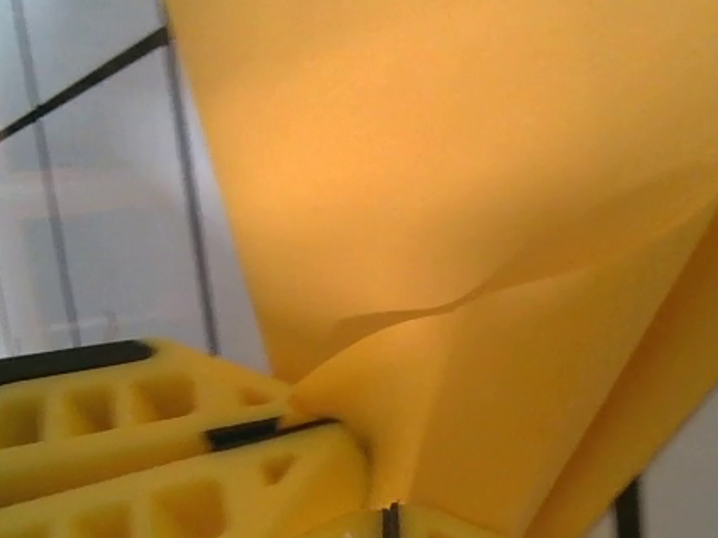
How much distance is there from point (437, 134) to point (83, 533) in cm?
7.3

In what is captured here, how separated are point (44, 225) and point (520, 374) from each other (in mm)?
200

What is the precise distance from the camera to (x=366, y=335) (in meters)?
0.111

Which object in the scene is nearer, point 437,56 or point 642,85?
point 642,85

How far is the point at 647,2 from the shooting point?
0.069m

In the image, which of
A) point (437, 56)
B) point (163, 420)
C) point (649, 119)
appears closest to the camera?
point (649, 119)

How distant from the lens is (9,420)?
109 mm

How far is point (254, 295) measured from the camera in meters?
0.136

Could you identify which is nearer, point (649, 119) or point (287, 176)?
point (649, 119)

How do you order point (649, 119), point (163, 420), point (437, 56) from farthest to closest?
point (163, 420) → point (437, 56) → point (649, 119)

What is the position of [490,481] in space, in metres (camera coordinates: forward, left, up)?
(0.093, -0.019, -0.030)

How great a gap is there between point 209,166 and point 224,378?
0.159ft

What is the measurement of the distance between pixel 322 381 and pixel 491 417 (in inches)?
1.31

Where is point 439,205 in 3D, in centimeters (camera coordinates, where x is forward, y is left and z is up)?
(9.5, -1.1, 0.9)

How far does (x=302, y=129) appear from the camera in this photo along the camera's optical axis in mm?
116

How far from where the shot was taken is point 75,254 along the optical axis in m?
0.216

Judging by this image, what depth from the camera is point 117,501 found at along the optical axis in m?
0.093

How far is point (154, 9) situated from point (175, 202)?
42 millimetres

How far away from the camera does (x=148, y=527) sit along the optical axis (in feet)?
0.298

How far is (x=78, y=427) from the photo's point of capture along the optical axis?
0.110 metres

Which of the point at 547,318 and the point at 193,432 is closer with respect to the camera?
the point at 547,318

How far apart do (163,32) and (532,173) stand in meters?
0.100

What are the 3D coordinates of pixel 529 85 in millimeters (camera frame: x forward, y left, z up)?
(81, -20, 22)
